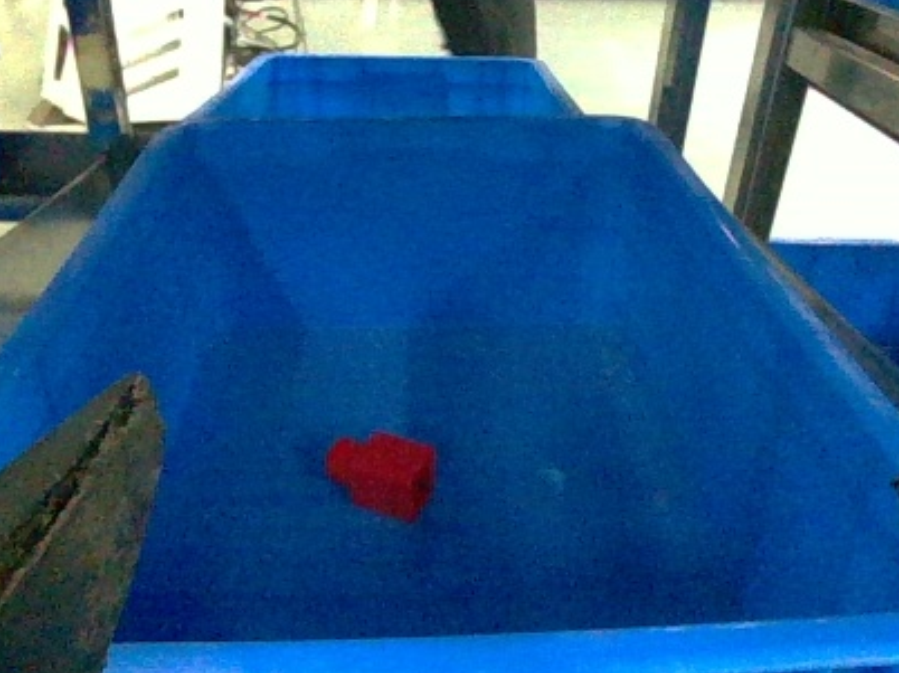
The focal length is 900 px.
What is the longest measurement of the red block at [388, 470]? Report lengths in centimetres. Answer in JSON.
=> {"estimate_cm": 6.2}
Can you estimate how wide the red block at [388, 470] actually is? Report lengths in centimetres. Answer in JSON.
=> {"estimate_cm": 4.1}
